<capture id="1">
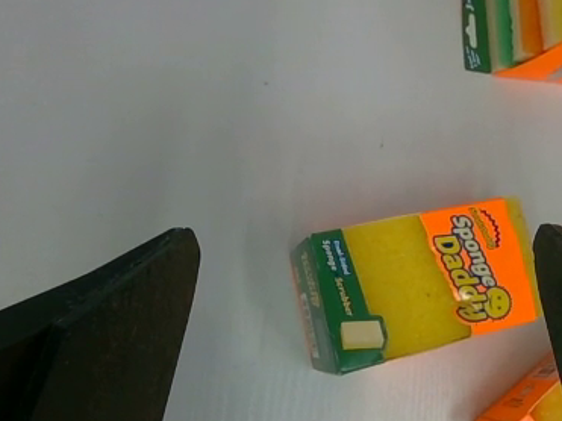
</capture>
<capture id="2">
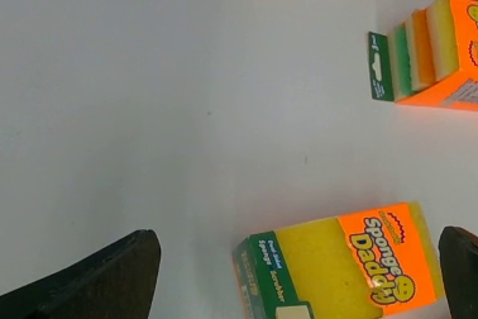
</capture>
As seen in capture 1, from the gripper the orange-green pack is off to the right.
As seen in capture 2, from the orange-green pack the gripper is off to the left.
